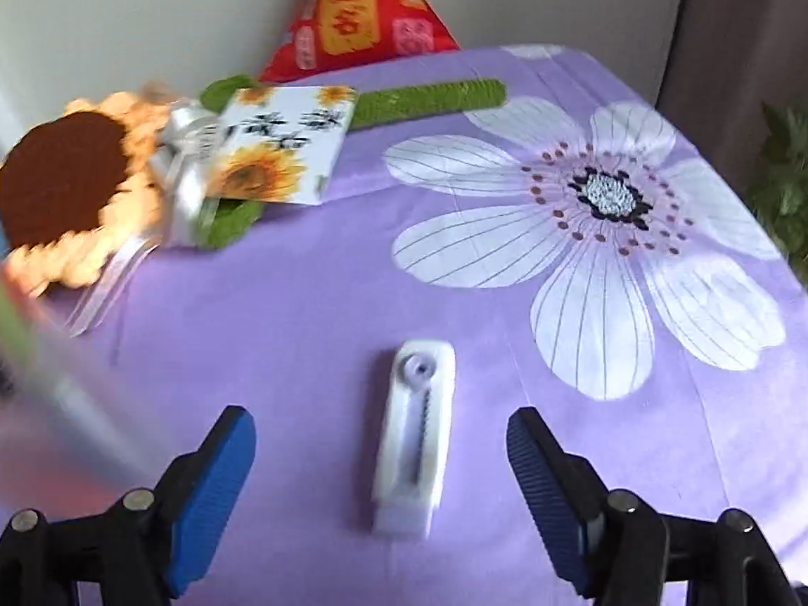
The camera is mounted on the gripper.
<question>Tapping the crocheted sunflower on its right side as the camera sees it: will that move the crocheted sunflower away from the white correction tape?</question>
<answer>yes</answer>
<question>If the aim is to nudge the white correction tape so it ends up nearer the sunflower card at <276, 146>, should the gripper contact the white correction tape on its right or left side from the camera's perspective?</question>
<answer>right</answer>
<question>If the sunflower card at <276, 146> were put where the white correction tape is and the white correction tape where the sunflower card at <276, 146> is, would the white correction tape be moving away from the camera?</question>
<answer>yes</answer>
